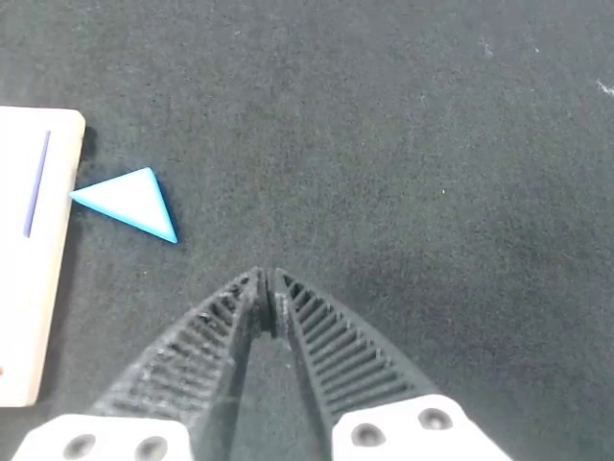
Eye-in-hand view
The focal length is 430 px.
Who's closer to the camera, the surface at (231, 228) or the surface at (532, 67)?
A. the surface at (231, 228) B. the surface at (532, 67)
A.
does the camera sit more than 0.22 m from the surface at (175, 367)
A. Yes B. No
B.
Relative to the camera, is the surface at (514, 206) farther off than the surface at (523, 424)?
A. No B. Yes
B.
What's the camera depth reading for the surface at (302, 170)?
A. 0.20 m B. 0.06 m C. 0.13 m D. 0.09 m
A.
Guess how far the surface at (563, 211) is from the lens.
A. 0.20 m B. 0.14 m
A.
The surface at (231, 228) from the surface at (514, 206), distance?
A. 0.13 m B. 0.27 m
A.
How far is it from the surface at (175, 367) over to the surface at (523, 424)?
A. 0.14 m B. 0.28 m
A.
